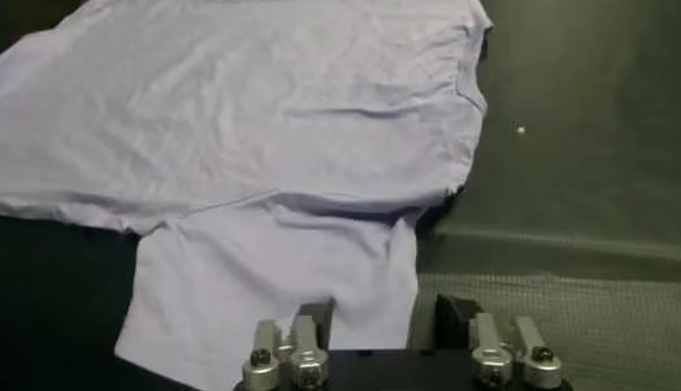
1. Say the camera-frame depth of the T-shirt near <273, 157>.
32.6 cm
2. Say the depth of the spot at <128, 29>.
50.4 cm
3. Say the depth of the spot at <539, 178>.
27.3 cm
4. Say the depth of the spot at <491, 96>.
32.9 cm
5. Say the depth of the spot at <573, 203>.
25.6 cm
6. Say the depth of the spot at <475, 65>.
35.6 cm
